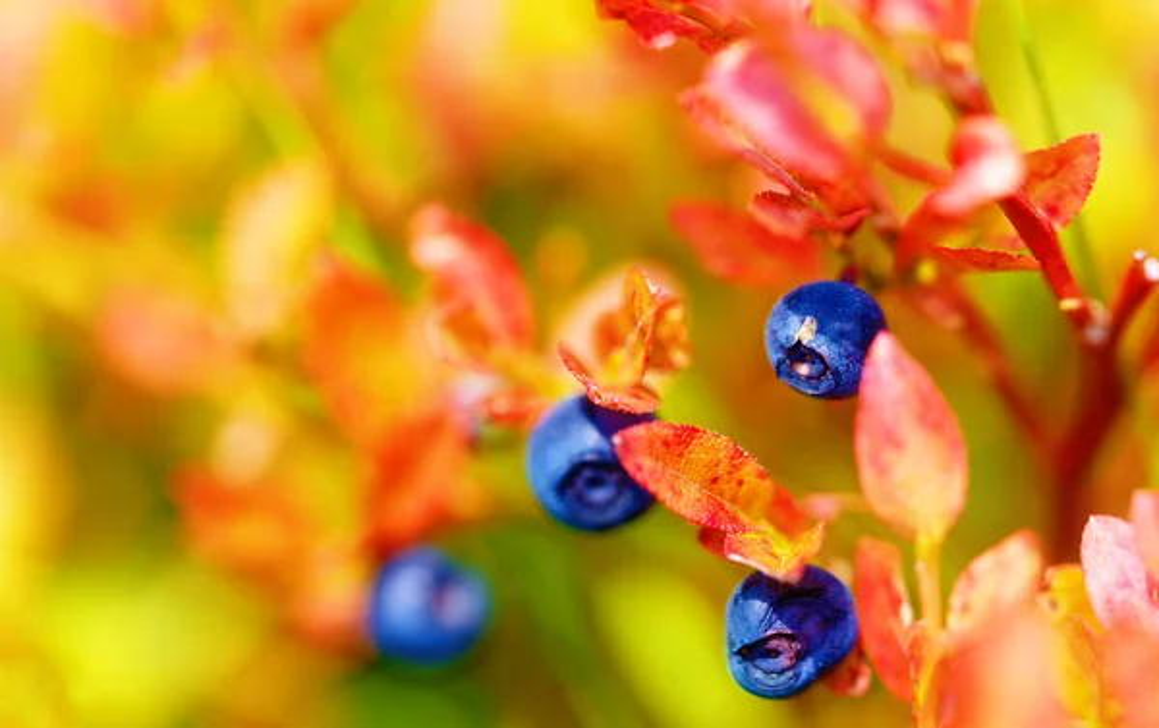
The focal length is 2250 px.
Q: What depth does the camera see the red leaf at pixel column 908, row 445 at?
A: I'd say 12.9 centimeters.
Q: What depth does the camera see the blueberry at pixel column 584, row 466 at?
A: I'd say 13.9 centimeters.
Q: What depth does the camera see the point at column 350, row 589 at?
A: I'd say 18.4 centimeters.
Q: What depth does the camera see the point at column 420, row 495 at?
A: I'd say 16.8 centimeters.
